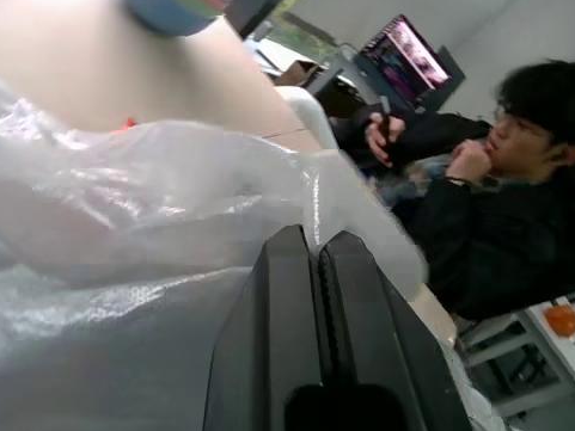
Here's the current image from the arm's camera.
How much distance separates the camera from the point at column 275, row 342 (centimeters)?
Estimated at 6.4 cm.
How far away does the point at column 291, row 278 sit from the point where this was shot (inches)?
About 3.0 in.
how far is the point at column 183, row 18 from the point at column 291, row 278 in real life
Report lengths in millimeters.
Roughly 511 mm.
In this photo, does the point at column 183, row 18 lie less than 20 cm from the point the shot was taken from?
no
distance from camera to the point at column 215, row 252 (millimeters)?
Estimated at 106 mm.
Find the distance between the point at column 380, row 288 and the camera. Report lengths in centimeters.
It's roughly 7.5 cm from the lens.
